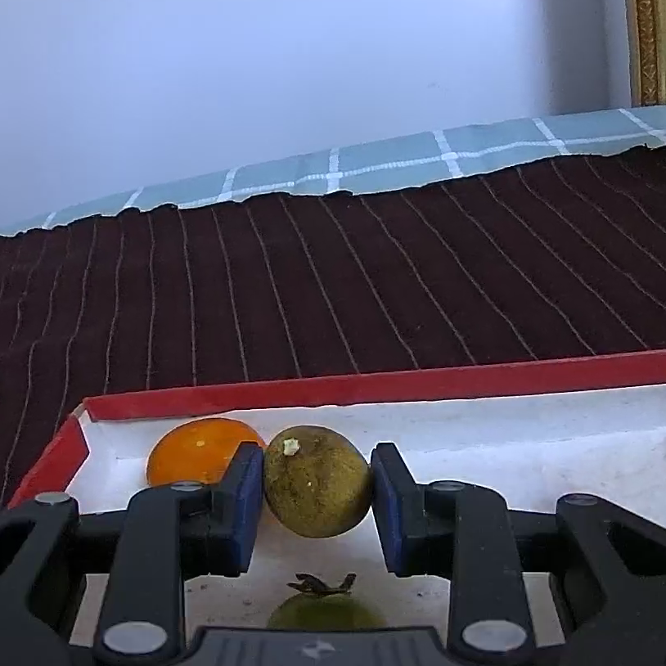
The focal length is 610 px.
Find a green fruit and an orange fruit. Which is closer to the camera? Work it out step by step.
Green fruit: at (315, 476), depth: about 13.7 cm
Orange fruit: at (197, 451), depth: about 19.9 cm
Depths: 13.7 < 19.9
Closer to the camera: green fruit
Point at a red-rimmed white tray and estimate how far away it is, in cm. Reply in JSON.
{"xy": [619, 429], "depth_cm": 19.7}
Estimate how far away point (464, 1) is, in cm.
63.4
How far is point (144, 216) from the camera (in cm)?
46.6
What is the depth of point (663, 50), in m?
0.519
